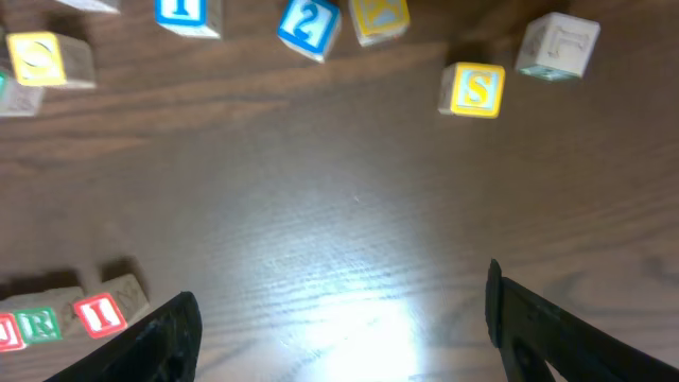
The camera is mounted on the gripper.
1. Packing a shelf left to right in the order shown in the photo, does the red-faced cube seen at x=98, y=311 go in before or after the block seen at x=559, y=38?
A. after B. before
B
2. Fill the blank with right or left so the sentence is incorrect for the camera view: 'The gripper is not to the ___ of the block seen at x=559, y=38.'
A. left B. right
A
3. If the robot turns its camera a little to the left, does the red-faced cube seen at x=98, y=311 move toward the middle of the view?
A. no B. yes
B
